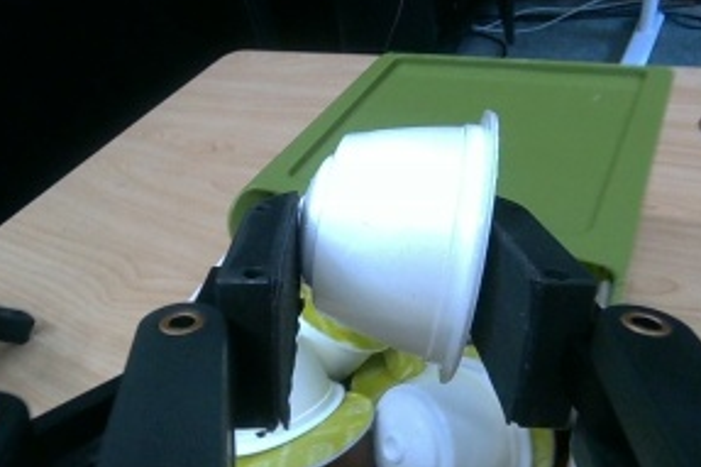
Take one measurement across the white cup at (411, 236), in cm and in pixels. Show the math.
True size ≈ 3.2 cm
Opposite edges: (302, 219), (485, 249)
Apparent size = √((485 - 302)² + (249 - 219)²) = 185 px
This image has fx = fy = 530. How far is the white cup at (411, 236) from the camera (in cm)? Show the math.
Depth = focal length · true size / apparent size = 530 · 3.2 / 185 = 9.2 cm
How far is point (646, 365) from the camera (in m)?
0.061
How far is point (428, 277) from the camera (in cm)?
8.7
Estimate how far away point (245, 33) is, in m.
1.581
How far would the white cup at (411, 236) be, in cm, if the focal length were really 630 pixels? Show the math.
Depth = focal length · true size / apparent size = 630 · 3.2 / 185 = 10.9 cm
